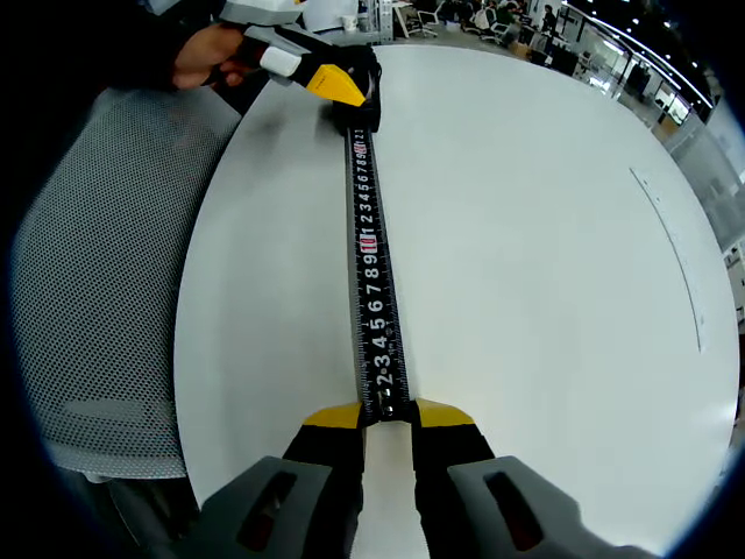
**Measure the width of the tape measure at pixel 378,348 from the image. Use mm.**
23

